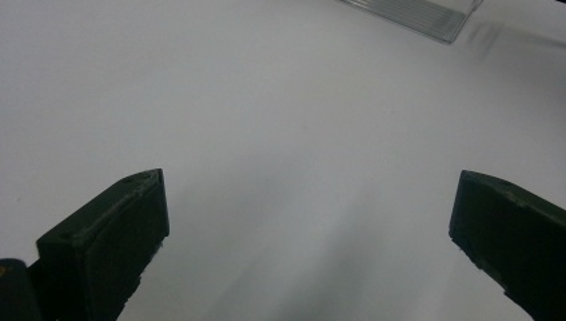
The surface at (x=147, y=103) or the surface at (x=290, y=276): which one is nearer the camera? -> the surface at (x=290, y=276)
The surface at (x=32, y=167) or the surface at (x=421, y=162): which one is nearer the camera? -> the surface at (x=32, y=167)
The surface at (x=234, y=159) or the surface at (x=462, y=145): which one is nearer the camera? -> the surface at (x=234, y=159)
